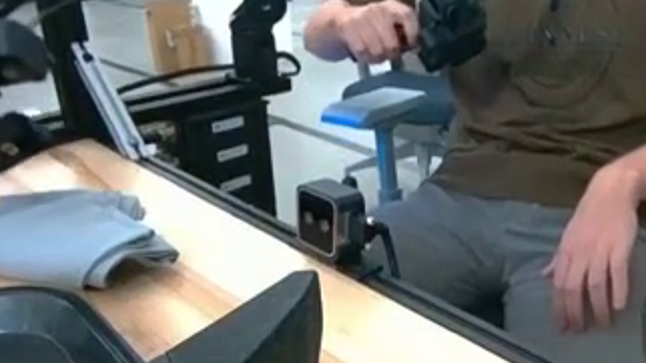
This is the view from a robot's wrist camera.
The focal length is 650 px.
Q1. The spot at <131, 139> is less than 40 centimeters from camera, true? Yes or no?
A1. No

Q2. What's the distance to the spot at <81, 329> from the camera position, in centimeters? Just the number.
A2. 40

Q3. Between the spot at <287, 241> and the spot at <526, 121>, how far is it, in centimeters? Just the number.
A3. 38

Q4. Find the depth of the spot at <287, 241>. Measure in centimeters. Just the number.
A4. 52

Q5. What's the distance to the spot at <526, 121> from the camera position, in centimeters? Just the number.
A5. 76

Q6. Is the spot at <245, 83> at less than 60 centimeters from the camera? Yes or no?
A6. No

